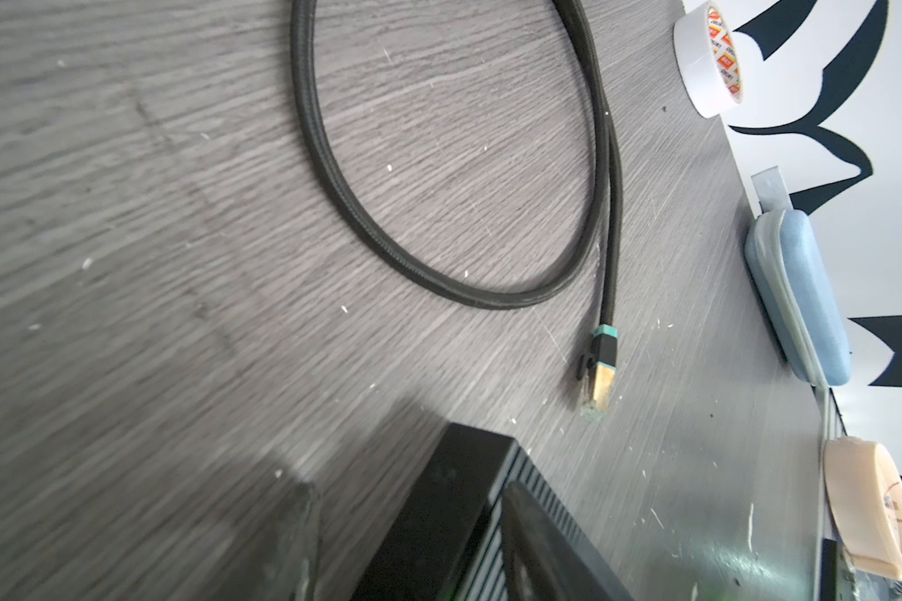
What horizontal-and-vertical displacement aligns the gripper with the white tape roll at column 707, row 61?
26.4 cm right, 11.1 cm up.

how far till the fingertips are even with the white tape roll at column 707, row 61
30.6 cm.

